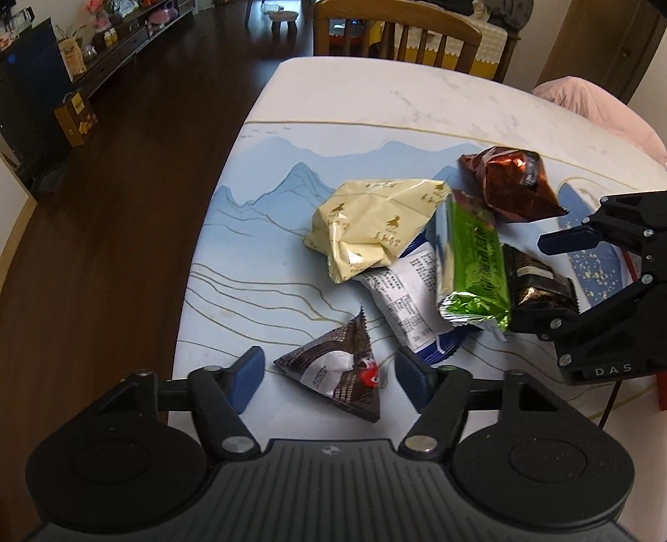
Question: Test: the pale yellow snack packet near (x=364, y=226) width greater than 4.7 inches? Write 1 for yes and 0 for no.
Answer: 0

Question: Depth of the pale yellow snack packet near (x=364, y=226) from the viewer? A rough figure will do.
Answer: It's roughly 6 inches from the lens.

